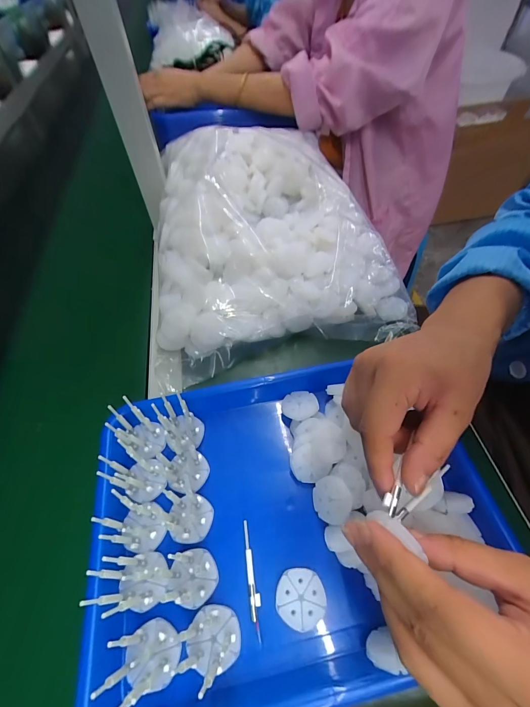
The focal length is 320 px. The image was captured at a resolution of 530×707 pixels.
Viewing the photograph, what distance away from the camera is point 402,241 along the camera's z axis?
87.0 cm

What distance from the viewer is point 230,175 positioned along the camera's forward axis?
50.0 centimetres

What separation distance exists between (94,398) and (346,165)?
75.2cm

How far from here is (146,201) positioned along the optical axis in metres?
0.49

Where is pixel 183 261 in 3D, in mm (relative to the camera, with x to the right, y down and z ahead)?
(-105, -120, 412)

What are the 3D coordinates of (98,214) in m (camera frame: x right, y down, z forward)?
(-0.276, -0.230, 0.526)

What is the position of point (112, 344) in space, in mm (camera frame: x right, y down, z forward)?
(-303, -19, 632)

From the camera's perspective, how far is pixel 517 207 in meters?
0.33

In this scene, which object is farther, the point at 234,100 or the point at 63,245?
the point at 234,100

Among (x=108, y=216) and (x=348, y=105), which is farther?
(x=348, y=105)

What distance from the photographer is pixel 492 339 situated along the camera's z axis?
9.21 inches

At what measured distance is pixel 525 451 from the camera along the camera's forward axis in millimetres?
326

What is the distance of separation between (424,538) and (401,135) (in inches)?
32.57

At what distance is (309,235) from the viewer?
0.43m

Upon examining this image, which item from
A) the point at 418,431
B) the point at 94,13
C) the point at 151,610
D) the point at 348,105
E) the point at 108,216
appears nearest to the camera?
the point at 418,431

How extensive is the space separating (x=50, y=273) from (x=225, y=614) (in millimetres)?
607

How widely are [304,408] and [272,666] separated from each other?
0.653 ft

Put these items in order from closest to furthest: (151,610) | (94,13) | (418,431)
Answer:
(418,431)
(151,610)
(94,13)

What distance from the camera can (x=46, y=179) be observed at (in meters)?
1.25

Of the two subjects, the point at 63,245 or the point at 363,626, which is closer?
the point at 363,626

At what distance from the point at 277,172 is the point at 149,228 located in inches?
9.03

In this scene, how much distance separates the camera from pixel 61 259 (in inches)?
22.72

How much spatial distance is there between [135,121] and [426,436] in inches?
18.90
